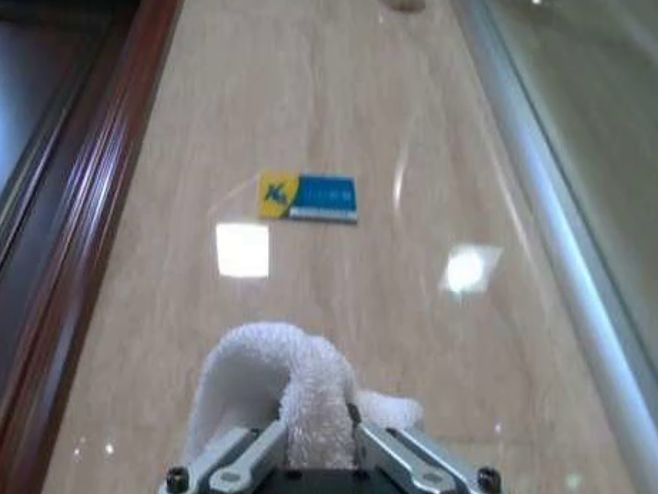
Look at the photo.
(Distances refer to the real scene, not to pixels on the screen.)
Distance from point (274, 162) to point (520, 154)?
About 325 millimeters
Tell me the distance from the viewpoint to point (329, 67).
About 731 millimeters
How far is point (643, 467) from me, looking through this camera?
About 389 millimeters
How far is point (520, 154) from me, looking through this camera?
About 637 millimeters
Can you estimate how far point (643, 467) is from point (329, 67)?
About 546 millimeters
